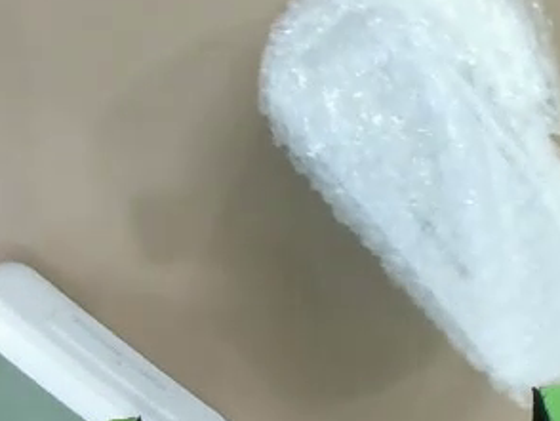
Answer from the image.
pixel (458, 242) further from lens than pixel (223, 261)

no

Now find how far pixel (458, 242) is from pixel (174, 208). Measure in metres.

0.124 m

Which one's nearer, pixel (2, 160) or pixel (452, 200)?

pixel (452, 200)

